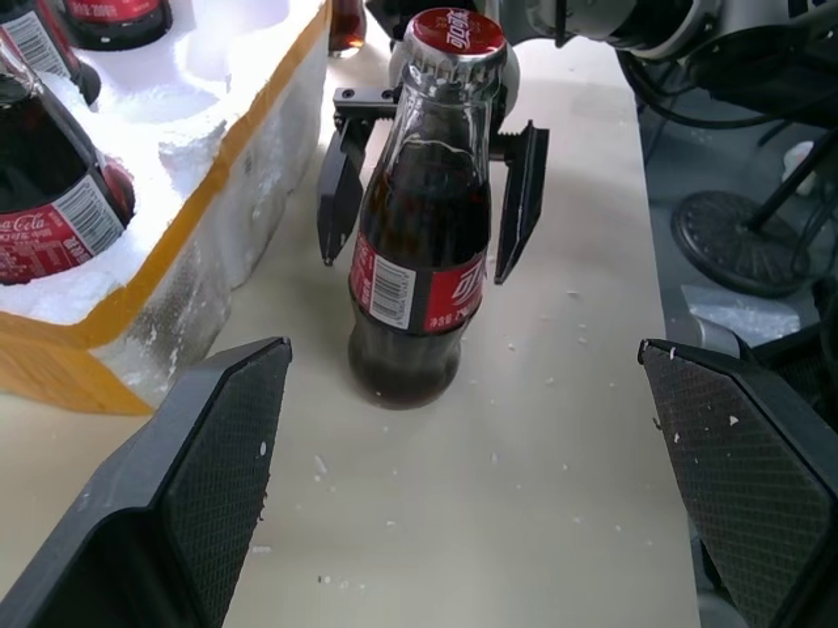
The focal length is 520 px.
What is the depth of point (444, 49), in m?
0.137
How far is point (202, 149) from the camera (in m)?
0.201
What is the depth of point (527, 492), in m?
0.237
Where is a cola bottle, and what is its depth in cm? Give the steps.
Position in the image: (417, 275)
Endpoints: (364, 198), (489, 219)
Apparent size = √((489 - 364)² + (219 - 198)²) = 127 px
Physical size ≈ 4.4 cm
Distance from the camera = focal length × physical size / apparent size = 520 × 4.4 / 127 = 18.0 cm
